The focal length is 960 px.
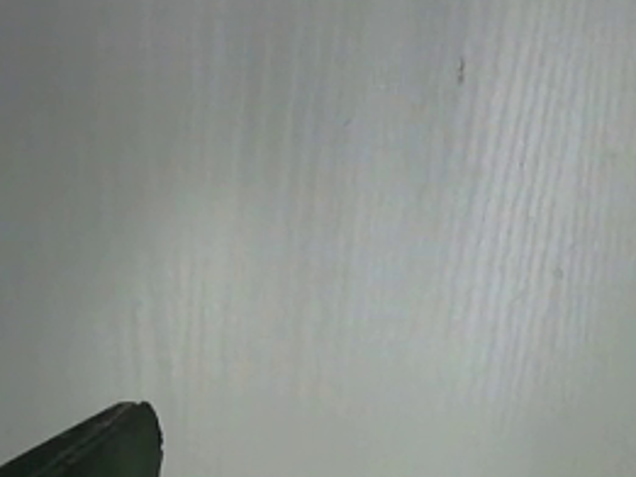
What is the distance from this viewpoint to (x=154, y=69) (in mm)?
232

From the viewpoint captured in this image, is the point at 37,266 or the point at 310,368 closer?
the point at 37,266

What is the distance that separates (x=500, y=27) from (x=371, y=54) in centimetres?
3.5

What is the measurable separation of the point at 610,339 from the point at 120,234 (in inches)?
5.70

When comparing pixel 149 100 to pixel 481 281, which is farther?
pixel 481 281

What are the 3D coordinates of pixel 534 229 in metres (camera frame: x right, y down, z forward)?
(0.061, -0.002, 0.263)

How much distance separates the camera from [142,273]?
24.3cm

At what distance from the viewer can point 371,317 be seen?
0.856 feet

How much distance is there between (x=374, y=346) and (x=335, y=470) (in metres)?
0.040

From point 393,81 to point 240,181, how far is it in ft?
0.152

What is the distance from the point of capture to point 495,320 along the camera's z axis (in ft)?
0.883

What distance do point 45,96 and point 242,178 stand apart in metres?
0.049

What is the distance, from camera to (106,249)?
23.9 centimetres

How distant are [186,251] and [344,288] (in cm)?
4.3

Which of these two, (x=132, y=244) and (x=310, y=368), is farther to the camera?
(x=310, y=368)

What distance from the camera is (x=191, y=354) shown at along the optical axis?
254 millimetres

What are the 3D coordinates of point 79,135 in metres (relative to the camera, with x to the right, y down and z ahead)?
(-0.055, -0.024, 0.232)

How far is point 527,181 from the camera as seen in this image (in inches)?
10.16

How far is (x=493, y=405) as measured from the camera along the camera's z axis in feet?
0.912

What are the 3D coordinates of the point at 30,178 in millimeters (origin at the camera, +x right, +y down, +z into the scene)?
(-67, -14, 232)

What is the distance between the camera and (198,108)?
23.6 cm
